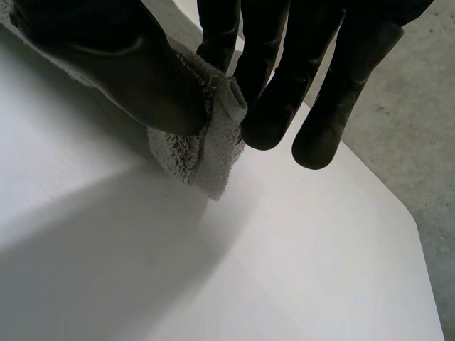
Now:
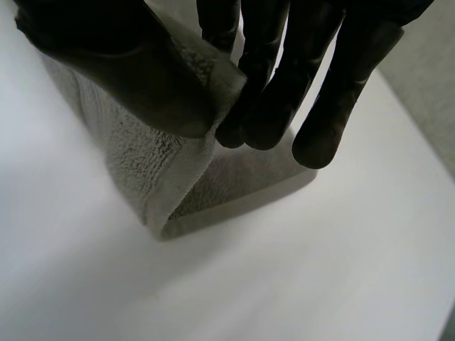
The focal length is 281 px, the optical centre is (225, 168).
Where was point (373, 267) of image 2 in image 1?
[375, 279]
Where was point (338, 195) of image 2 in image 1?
[319, 210]
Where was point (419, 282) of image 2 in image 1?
[406, 281]
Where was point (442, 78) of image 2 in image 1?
hidden
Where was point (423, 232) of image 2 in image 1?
[386, 230]
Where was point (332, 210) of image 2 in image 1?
[322, 228]
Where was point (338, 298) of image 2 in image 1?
[368, 329]
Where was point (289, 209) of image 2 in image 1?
[289, 238]
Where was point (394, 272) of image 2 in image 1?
[389, 278]
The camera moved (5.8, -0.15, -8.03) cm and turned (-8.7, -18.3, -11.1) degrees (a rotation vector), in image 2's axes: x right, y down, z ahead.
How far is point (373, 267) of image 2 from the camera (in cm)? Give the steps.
Match in image 1: (375, 279)
Lens distortion: small
With the camera's turn undone = (375, 279) rotated by (8.7, 18.3, 11.1) degrees = (475, 293)
Disparity in x = 475 - 373 = 102 px
Pixels from centre = 475 - 225 = 250 px
Depth = (focal length * move right - pixels from centre * move ahead) / disparity = (281 * 5.8 - 250 * (-8.03)) / 102 = (1629.8 - (-2007.5)) / 102 = 3637.3 / 102 = 35.7 cm
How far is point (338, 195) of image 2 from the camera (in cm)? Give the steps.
Match in image 1: (319, 210)
Lens distortion: small
With the camera's turn undone = (319, 210) rotated by (8.7, 18.3, 11.1) degrees = (424, 200)
Disparity in x = 424 - 338 = 86 px
Pixels from centre = 424 - 225 = 199 px
Depth = (focal length * move right - pixels from centre * move ahead) / disparity = (281 * 5.8 - 199 * (-8.03)) / 86 = (1629.8 - (-1597.97)) / 86 = 3227.77 / 86 = 37.5 cm
